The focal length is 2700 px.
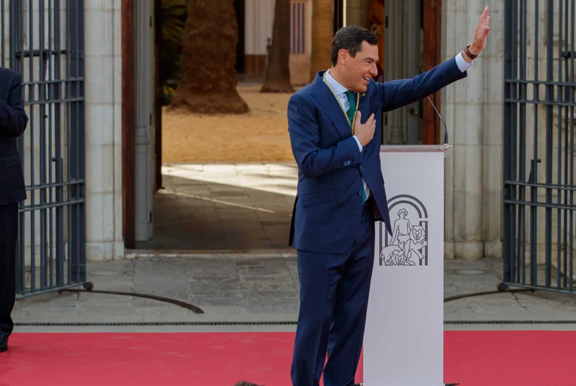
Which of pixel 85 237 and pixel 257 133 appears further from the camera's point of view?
pixel 257 133

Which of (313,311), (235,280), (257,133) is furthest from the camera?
(257,133)

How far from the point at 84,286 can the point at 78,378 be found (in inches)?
175

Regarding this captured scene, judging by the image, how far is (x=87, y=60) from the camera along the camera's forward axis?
1978 centimetres

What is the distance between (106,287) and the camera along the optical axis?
59.4 ft

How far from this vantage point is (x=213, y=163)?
36675 millimetres

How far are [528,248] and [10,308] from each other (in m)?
6.49

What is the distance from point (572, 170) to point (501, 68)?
3074mm

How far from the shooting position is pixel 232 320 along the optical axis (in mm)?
16108

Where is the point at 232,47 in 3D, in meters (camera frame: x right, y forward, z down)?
(-1.17, 57.44, -3.09)

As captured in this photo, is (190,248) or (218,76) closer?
(190,248)

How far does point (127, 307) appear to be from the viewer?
16753 millimetres

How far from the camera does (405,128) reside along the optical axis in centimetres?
2784

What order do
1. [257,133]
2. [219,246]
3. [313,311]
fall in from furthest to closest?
[257,133] > [219,246] > [313,311]

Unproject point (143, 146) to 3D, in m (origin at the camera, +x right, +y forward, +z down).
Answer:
(-1.22, 22.90, -0.39)

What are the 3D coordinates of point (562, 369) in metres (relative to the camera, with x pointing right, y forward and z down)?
(1.40, 13.78, 0.90)

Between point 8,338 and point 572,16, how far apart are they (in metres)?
4.53

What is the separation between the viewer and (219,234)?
76.4 feet

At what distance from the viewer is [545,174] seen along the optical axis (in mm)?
18737

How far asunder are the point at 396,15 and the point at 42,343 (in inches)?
502

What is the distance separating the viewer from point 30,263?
707 inches

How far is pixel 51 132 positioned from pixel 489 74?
416 centimetres

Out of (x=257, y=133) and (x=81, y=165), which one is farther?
(x=257, y=133)
